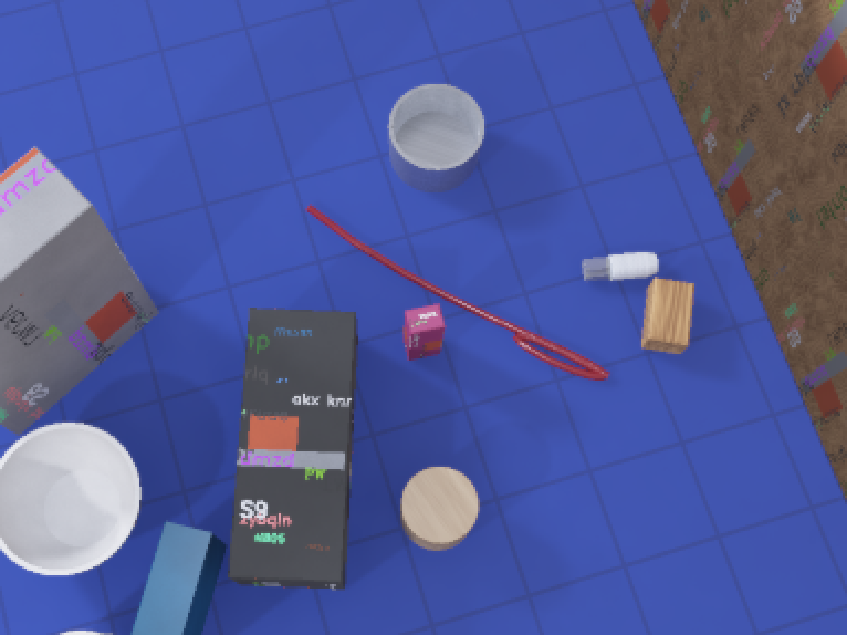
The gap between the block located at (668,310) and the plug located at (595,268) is 6 mm.
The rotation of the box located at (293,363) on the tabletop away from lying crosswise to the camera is 88°.
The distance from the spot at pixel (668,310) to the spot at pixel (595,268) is 49 mm.
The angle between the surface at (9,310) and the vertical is 0°.
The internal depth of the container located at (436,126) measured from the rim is 26 mm.
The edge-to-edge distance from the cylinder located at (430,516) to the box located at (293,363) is 28 mm.
